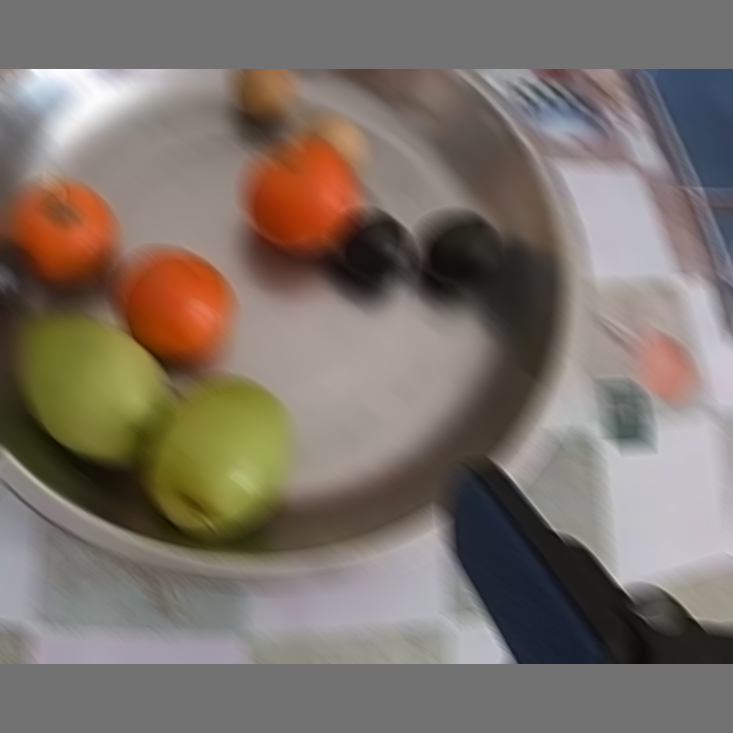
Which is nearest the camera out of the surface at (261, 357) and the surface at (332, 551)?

the surface at (332, 551)

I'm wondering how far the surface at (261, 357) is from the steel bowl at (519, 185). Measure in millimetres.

121 mm

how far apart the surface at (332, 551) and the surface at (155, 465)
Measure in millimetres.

54 mm

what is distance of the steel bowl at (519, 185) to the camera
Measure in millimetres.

253 mm

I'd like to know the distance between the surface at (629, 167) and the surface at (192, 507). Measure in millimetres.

260 mm

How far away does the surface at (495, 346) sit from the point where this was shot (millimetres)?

244 mm

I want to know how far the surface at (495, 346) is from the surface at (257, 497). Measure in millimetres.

109 mm

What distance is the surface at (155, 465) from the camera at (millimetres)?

175 mm

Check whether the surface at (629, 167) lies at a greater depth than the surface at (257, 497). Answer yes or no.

yes

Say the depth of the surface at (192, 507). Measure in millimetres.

172 mm

